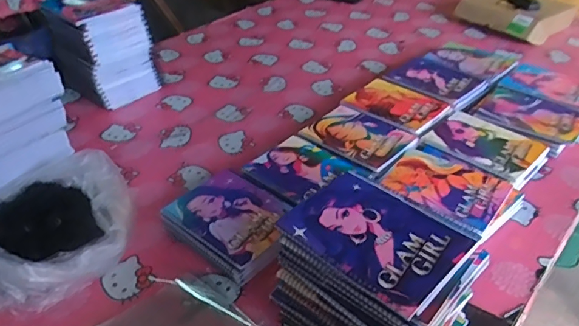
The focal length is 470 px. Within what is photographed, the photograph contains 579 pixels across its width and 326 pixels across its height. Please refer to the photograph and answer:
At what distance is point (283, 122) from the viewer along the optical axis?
1.126 m

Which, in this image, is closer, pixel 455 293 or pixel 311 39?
pixel 455 293

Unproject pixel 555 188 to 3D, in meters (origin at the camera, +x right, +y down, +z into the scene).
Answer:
(0.510, 0.049, 0.909)

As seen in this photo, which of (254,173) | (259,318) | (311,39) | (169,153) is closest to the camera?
(259,318)

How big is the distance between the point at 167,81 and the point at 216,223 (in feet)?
2.089

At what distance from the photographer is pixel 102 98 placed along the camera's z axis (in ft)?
3.852

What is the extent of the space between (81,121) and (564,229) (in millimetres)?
1065

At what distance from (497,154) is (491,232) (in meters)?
0.222

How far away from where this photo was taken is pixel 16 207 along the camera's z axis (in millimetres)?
773

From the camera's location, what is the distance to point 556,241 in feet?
2.649

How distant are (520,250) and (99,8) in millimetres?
1037

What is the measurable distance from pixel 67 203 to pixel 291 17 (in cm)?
119.0

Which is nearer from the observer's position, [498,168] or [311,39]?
[498,168]

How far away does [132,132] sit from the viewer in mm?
1105

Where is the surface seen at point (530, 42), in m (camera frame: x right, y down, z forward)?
(0.756, -0.379, 1.490)

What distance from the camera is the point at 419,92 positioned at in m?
1.140

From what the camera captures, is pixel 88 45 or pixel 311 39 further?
pixel 311 39

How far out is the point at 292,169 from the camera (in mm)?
895

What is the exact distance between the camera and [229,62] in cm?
140.8

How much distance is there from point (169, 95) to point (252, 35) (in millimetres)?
469

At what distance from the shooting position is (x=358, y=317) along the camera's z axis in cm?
54.8

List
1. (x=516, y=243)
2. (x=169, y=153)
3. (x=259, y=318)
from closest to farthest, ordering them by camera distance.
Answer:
1. (x=259, y=318)
2. (x=516, y=243)
3. (x=169, y=153)

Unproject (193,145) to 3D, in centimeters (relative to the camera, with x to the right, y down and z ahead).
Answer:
(-21.3, -4.0, 105.6)
